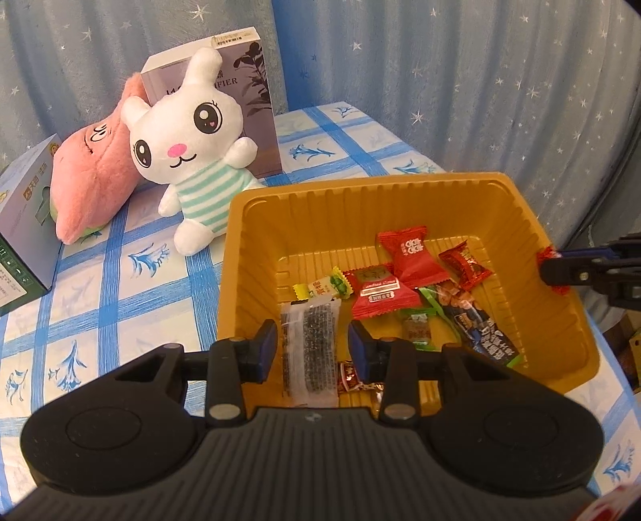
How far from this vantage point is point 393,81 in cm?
49.8

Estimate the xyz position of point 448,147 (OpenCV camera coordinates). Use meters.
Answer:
(0.309, -0.241, 0.600)

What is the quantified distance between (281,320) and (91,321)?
0.22 metres

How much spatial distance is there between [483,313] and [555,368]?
0.09 m

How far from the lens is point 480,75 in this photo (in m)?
0.45

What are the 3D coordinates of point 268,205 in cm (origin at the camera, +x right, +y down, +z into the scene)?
(-3.9, -4.2, 25.6)

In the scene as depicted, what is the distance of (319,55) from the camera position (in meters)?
0.48

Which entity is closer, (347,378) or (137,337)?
(347,378)

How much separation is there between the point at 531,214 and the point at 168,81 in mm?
386

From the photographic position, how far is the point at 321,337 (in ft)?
0.68

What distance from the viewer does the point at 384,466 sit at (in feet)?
0.14

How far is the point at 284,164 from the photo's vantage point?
401 mm

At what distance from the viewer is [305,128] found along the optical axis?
0.47m

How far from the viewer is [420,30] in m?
0.42

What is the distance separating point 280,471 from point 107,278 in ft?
1.13

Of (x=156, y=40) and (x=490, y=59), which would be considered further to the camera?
(x=490, y=59)

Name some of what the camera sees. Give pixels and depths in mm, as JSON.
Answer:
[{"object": "dark packet", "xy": [309, 352], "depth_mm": 203}, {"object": "yellow tray", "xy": [529, 217], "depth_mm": 221}]
